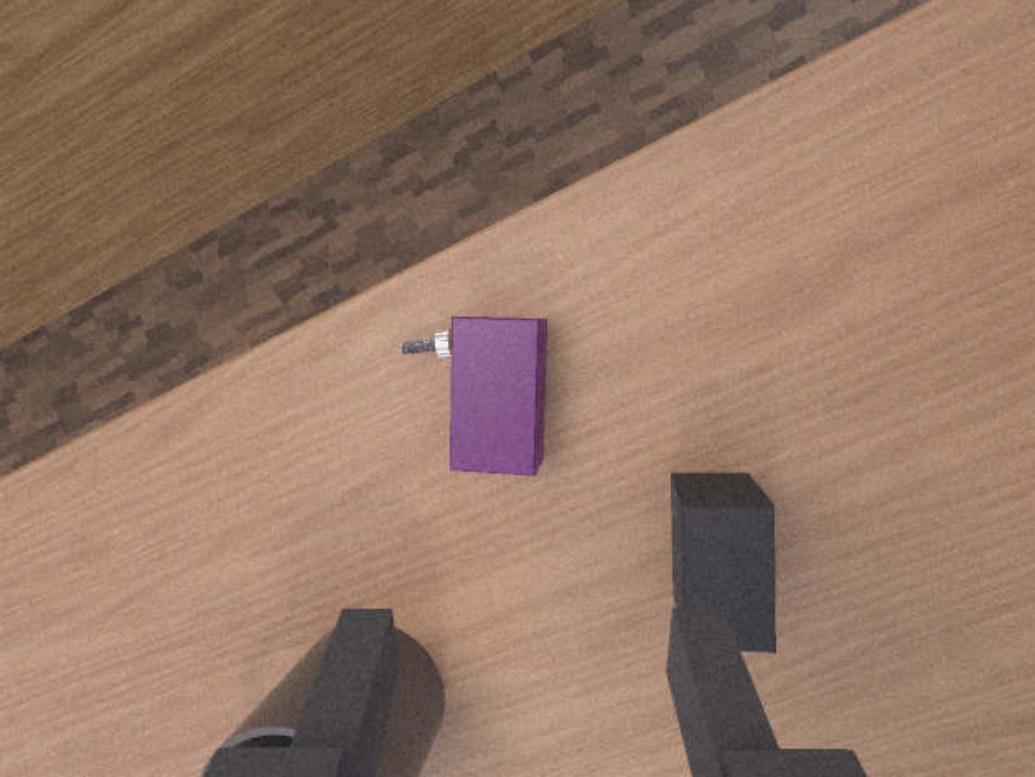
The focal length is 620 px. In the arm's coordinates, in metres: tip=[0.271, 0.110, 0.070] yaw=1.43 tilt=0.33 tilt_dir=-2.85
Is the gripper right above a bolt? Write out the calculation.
Bolt: pixel (432, 345)
Spot straight below the gripper: (575, 475)
Error right in the image ≈ -0.064 m
Error up in the image ≈ 0.060 m
Image right, in the arm's axes = (cos(yaw), sin(yaw)) = (cos(1.43), sin(1.43)) = (0.140, 0.990)
Image up, in the arm's axes = (-sin(yaw), cos(yaw)) = (-0.990, 0.140)
Move = error right * image right + error up * image up = -0.064 * (0.140, 0.990) + 0.060 * (-0.990, 0.140) = (-0.068, -0.055) m
New position = tip + move = (0.271, 0.110) + (-0.068, -0.055) = (0.203, 0.055) m
Distance to move = sqrt((-0.068)^2 + (-0.055)^2) = 0.087 m
Lined up (within 0.02 m)? 0.087 >= 0.02, so no
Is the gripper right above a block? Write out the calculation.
Block: pixel (498, 395)
Spot straight below the gripper: (575, 475)
Error right in the image ≈ -0.030 m
Error up in the image ≈ 0.040 m
Image right, in the arm's axes = (cos(yaw), sin(yaw)) = (cos(1.43), sin(1.43)) = (0.140, 0.990)
Image up, in the arm's axes = (-sin(yaw), cos(yaw)) = (-0.990, 0.140)
Move = error right * image right + error up * image up = -0.030 * (0.140, 0.990) + 0.040 * (-0.990, 0.140) = (-0.044, -0.024) m
New position = tip + move = (0.271, 0.110) + (-0.044, -0.024) = (0.227, 0.086) m
Distance to move = sqrt((-0.044)^2 + (-0.024)^2) = 0.050 m
Lined up (within 0.02 m)? 0.050 >= 0.02, so no
